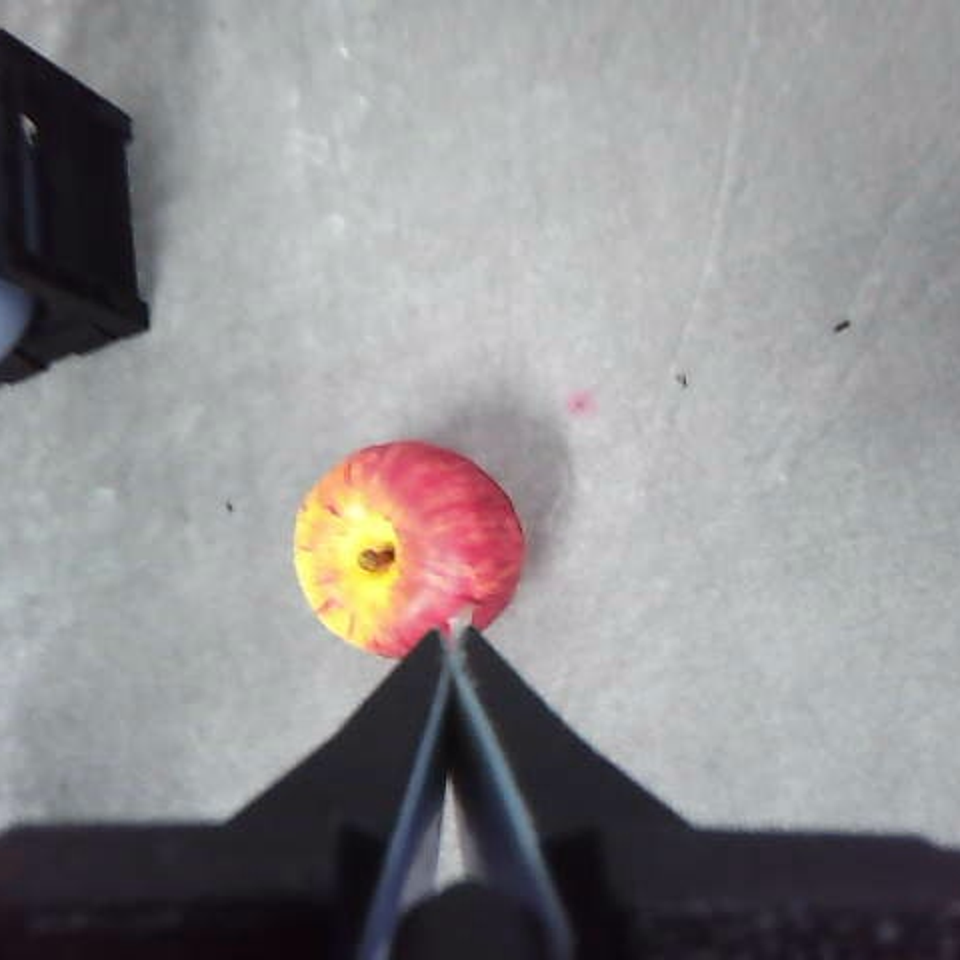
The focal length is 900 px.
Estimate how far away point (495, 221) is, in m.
0.359
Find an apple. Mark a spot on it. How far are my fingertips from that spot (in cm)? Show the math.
Where the fingertips would meet: pixel (455, 651), depth ≈ 13.4 cm
Apple: pixel (407, 535), depth ≈ 28.1 cm
Ahead = object depth − fingertip depth = 28.1 − 13.4 = 14.7 cm
Right of the fingertips ≈ -1.5 cm
Down from the fingertips ≈ -0.8 cm
Total distance = √(ahead² + right² + down²) = √(14.7² + (-1.5)² + (-0.8)²) = 14.8 cm
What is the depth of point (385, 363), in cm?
37.0
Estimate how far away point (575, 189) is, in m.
0.347
